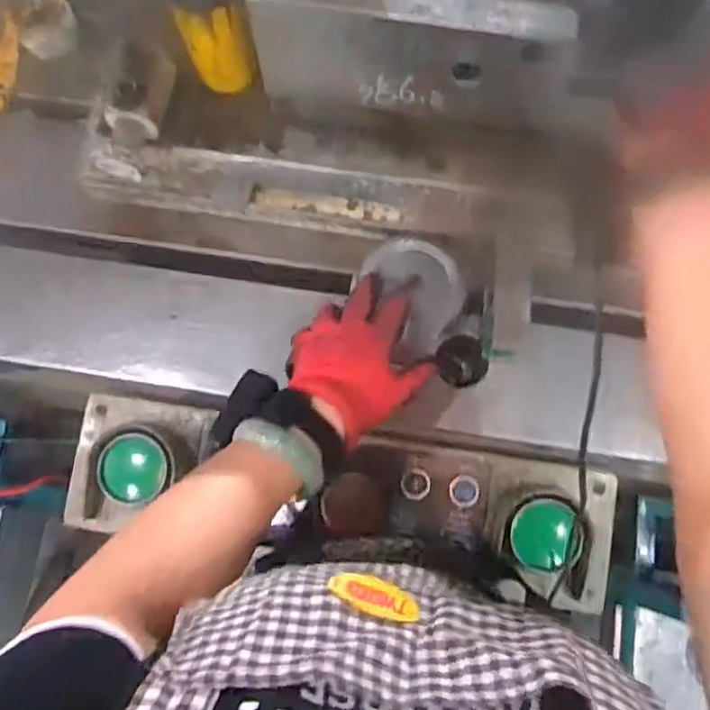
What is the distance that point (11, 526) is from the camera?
3.435 ft

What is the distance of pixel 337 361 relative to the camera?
0.532m

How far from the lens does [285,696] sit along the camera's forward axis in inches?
10.57

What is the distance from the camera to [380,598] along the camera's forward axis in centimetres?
33.4

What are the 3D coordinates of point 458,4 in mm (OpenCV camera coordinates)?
(66, -225, 434)

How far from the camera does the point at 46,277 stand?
2.210 feet

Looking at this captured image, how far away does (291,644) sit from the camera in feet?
0.969

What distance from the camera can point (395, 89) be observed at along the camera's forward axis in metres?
0.505

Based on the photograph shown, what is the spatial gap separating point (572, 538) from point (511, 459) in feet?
0.313

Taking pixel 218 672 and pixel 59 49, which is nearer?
pixel 218 672

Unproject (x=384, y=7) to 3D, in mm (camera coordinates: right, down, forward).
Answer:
(19, -223, 434)

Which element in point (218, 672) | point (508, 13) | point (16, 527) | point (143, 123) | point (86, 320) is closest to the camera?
point (218, 672)

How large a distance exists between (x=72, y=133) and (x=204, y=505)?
465 mm

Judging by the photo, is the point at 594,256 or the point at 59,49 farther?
the point at 59,49

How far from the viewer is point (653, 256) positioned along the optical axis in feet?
1.186

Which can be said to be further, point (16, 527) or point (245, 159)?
point (16, 527)

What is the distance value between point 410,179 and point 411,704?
403 millimetres

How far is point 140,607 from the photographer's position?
0.384 meters

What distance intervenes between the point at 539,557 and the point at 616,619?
0.315ft

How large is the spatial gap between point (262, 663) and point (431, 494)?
414mm

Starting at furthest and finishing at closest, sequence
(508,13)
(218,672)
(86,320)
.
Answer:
1. (86,320)
2. (508,13)
3. (218,672)

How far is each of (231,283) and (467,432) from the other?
27.9 cm

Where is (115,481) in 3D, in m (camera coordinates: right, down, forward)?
(-0.253, 0.134, 0.715)
